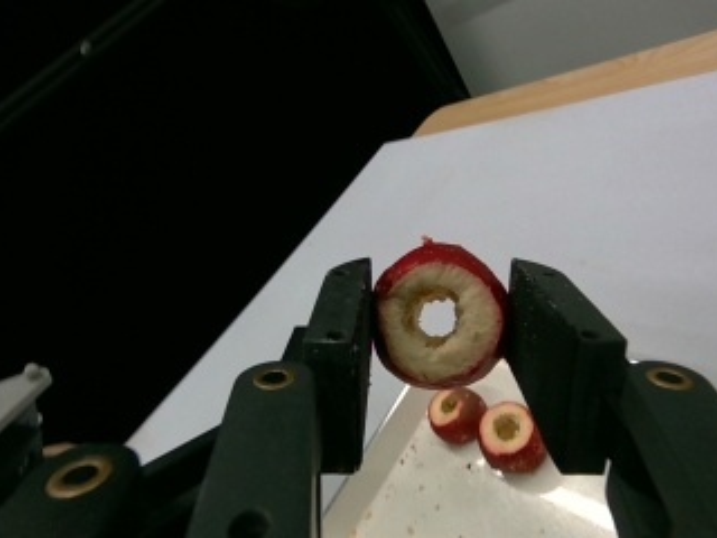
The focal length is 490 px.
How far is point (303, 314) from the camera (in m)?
0.46
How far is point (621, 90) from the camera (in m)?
0.40
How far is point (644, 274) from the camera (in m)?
0.25
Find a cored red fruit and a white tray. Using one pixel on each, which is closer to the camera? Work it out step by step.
Cored red fruit: pixel (435, 362), depth: about 8.7 cm
White tray: pixel (426, 489), depth: about 24.0 cm
Compare the depths: 8.7 < 24.0
Answer: cored red fruit
